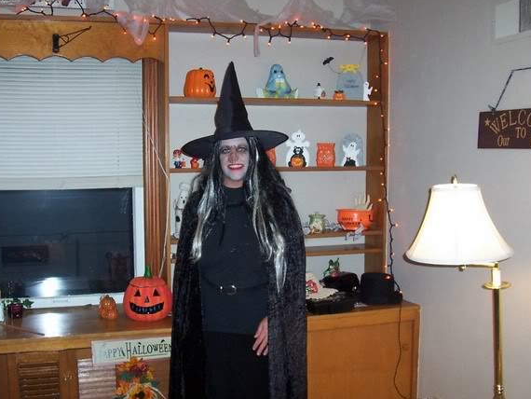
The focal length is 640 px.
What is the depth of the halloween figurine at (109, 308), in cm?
318.7
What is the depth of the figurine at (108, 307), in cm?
318.7
